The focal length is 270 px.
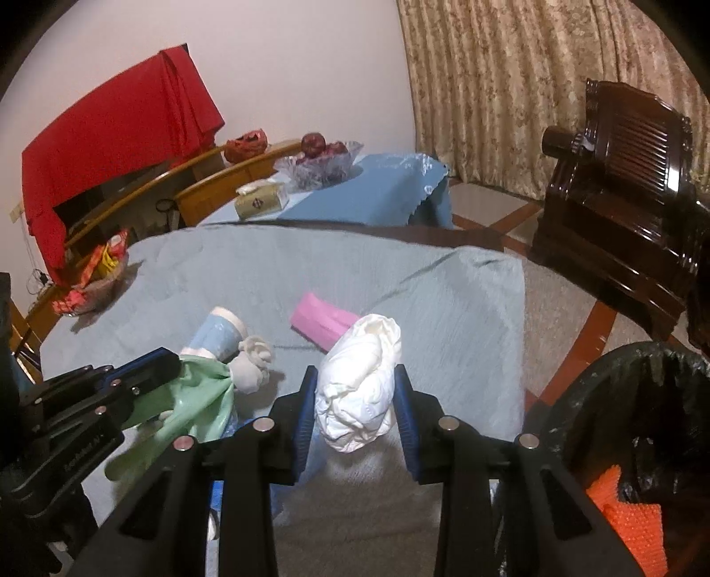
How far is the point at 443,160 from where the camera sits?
6.764 feet

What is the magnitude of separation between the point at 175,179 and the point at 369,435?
1.755m

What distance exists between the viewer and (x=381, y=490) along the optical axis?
153mm

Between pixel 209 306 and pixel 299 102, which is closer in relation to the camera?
pixel 209 306

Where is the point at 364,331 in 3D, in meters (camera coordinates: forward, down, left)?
(0.126, 0.013, -0.004)

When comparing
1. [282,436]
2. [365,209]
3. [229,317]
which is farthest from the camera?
[365,209]

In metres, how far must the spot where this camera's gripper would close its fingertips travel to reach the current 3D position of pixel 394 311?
0.159

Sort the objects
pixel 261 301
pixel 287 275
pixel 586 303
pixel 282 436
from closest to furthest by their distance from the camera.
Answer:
pixel 282 436 → pixel 261 301 → pixel 287 275 → pixel 586 303

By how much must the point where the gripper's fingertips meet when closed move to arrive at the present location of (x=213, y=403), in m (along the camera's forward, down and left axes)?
(0.023, 0.029, 0.093)

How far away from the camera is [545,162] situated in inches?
53.72

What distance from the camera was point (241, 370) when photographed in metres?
0.184

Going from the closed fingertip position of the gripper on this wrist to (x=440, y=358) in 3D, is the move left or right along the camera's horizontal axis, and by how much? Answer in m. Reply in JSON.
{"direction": "right", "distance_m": 0.073}

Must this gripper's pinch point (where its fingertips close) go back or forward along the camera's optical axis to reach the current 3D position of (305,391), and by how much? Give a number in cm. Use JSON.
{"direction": "back", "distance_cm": 2.9}

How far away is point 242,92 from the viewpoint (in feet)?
4.004

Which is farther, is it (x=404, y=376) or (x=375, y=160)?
(x=375, y=160)

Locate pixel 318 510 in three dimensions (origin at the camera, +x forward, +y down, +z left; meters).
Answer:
(0.148, 0.143, 0.025)

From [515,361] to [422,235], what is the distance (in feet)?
0.842

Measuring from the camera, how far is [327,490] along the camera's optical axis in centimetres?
15.9

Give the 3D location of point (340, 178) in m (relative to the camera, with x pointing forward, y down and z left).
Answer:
(0.698, -0.344, 0.040)

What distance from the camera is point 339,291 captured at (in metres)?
0.326

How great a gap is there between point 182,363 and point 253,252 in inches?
13.44

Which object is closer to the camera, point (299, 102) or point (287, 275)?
point (287, 275)

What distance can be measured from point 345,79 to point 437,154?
3.383 ft

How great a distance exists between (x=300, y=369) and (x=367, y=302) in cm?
10.3

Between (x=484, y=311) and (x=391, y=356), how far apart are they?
169 mm

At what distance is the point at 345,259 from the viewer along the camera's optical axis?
0.374 metres

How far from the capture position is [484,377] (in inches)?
7.68
